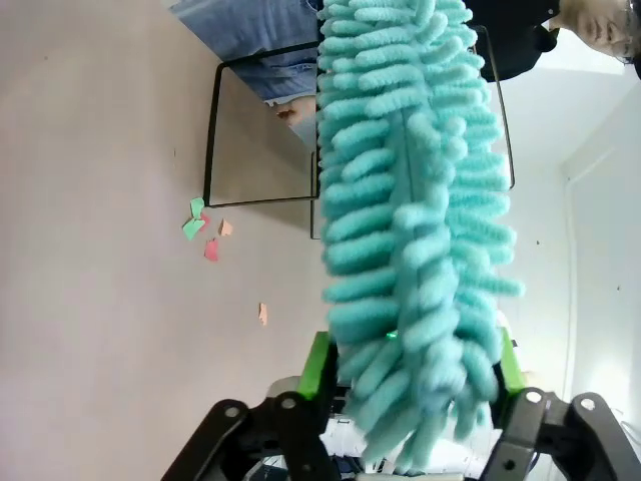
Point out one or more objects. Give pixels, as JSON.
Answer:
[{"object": "duster", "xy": [410, 201]}]

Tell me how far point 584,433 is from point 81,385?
0.415m

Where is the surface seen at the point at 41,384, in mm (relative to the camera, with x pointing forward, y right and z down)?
(259, -256, 129)

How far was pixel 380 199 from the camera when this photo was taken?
0.116m

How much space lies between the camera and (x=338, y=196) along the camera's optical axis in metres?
0.117

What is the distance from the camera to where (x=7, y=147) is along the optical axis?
229 mm

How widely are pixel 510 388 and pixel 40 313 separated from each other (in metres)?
0.365

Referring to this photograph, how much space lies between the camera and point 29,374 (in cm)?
24.5

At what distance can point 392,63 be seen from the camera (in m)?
0.117

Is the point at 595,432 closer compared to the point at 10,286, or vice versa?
the point at 595,432

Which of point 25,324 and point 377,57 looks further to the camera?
point 25,324

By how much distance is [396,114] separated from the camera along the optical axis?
11.4 centimetres

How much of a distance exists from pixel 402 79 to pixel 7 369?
0.348 metres

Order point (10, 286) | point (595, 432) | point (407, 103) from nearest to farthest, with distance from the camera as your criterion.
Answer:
point (595, 432) < point (407, 103) < point (10, 286)

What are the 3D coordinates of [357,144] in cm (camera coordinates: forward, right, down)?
(11.7, 1.5, -3.4)

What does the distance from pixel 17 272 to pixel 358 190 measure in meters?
0.309

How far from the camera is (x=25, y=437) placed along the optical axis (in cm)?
21.5

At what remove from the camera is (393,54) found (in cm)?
11.5
